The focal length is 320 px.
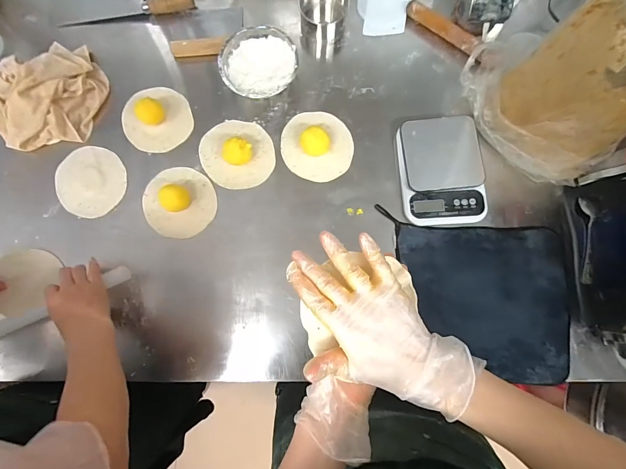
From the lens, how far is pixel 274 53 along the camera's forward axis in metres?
0.647

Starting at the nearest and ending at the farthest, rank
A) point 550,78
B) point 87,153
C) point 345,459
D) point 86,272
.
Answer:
1. point 345,459
2. point 550,78
3. point 86,272
4. point 87,153

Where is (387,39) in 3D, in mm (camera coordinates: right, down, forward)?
(154, -406, 667)

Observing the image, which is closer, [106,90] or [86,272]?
[86,272]

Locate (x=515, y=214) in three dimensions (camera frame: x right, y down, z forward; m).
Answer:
(0.378, -0.037, 0.601)

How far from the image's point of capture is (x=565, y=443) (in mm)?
278

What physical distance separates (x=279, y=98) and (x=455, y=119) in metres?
0.343

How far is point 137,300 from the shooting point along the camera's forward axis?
58.4cm

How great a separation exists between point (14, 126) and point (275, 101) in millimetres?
486

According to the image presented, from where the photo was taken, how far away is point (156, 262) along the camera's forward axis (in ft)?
2.033

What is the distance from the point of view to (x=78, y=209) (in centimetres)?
60.5

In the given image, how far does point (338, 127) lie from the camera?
631 mm

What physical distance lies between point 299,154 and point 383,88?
8.68 inches

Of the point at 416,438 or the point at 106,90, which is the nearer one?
the point at 416,438

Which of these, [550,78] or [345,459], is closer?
[345,459]

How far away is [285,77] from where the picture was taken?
23.87 inches

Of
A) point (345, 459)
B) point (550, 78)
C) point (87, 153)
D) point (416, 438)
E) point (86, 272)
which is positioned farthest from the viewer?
point (87, 153)

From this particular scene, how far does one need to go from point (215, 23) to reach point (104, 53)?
0.792 ft

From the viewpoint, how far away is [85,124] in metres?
0.634

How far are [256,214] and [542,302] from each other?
541 millimetres

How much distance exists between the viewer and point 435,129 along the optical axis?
59.2cm

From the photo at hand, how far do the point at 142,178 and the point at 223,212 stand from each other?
174 millimetres

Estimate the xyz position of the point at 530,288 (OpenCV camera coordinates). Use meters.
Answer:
(0.390, 0.097, 0.577)
